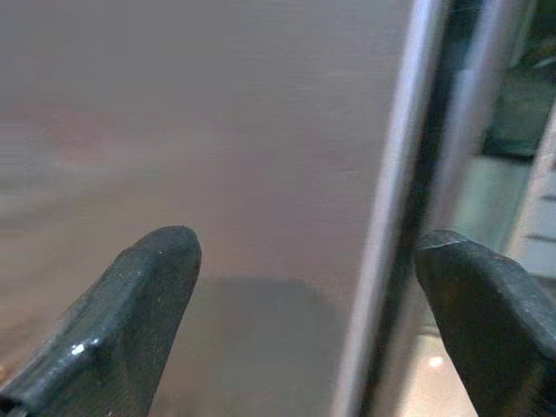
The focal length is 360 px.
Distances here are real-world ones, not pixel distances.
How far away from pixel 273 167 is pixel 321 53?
56 mm

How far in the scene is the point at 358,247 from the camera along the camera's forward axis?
0.18 m

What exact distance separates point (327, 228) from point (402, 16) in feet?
0.33

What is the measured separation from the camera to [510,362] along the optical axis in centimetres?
6.4

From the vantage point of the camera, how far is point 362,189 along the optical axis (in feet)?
0.56

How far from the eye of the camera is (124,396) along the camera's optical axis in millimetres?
62

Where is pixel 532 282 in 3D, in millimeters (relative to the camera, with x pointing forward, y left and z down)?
(68, -49, 14)

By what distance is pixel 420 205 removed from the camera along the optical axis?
171mm

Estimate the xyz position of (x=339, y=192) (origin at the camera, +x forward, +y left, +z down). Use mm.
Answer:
(173, -29, -8)

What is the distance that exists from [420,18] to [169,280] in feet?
0.46

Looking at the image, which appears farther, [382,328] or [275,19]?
[382,328]

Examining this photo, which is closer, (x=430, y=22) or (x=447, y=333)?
(x=447, y=333)

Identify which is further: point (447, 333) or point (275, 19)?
point (275, 19)

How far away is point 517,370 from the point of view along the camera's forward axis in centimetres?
6.2

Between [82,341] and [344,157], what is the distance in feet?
0.44

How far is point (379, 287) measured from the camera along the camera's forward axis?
7.50 inches

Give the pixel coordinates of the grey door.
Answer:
[218,130]

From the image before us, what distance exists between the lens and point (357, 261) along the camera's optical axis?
18.5 cm
